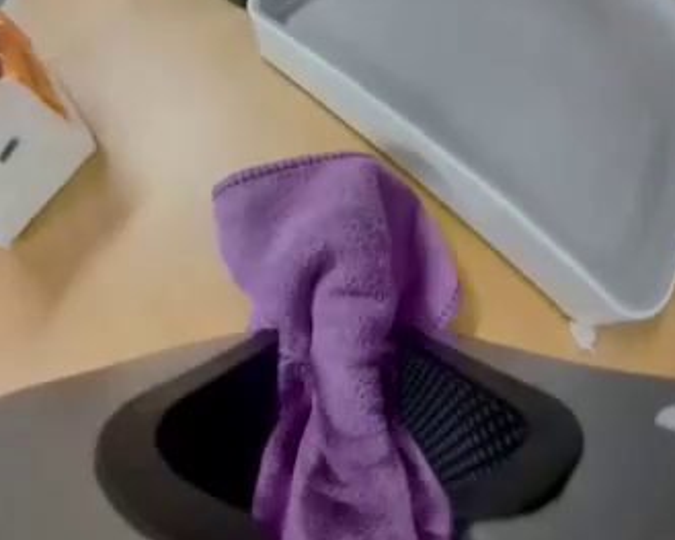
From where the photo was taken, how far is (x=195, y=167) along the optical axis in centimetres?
14.5

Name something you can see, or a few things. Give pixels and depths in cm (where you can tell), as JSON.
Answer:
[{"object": "grey tray", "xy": [493, 70], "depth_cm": 13.7}, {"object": "purple cloth", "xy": [339, 274]}]

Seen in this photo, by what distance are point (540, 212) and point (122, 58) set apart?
0.282m

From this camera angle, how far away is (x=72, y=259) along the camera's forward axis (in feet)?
0.461

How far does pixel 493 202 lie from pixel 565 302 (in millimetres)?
59

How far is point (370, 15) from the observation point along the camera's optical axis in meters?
0.144

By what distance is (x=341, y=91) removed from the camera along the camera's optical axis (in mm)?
127

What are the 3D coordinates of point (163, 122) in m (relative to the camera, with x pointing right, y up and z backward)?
(-0.103, 0.081, -0.150)

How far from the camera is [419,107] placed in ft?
0.443

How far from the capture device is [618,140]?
0.422 ft

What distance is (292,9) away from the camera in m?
0.143

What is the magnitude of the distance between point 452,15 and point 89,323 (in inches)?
10.73

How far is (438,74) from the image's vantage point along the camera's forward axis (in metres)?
0.137

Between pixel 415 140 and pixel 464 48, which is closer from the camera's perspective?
pixel 415 140

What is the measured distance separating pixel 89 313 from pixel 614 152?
28.9cm

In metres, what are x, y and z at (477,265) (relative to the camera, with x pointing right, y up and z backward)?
(0.062, 0.000, -0.135)

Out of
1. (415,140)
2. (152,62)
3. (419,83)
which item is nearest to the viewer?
(415,140)

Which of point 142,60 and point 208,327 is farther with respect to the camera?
point 142,60
